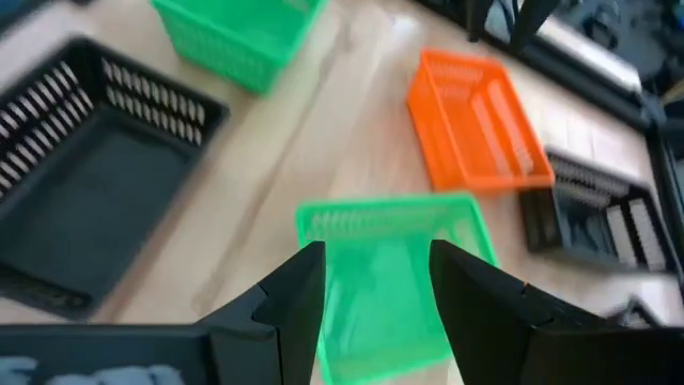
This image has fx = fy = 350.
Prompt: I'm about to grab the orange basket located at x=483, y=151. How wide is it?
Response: 116 millimetres.

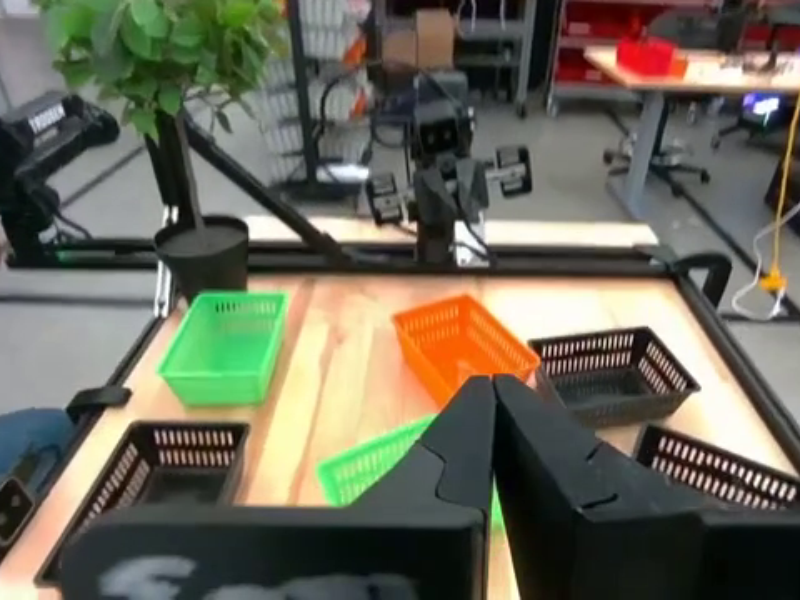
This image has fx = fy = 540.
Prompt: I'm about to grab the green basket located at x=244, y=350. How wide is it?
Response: 116 millimetres.

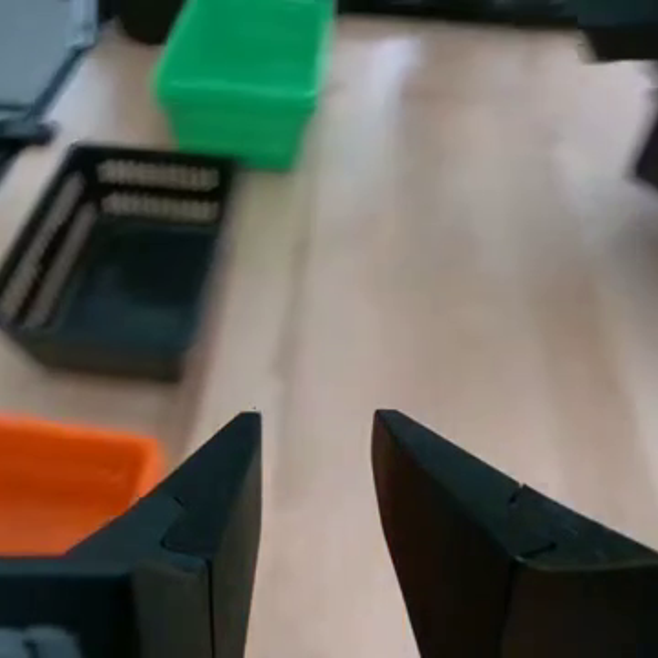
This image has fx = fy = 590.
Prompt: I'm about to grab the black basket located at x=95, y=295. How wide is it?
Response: 111 millimetres.

